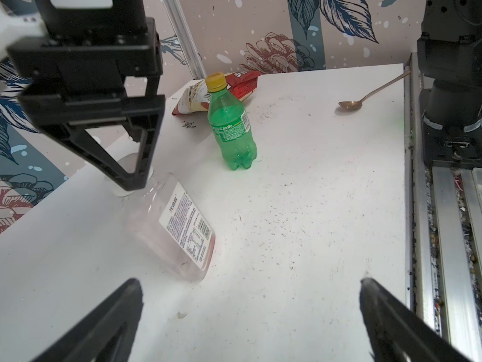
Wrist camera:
width check, the green bottle vs 0.044 m: is it wider
Yep.

How long is the green bottle at its longest point? (Unit: m) Round it. Leave out the unit.
0.16

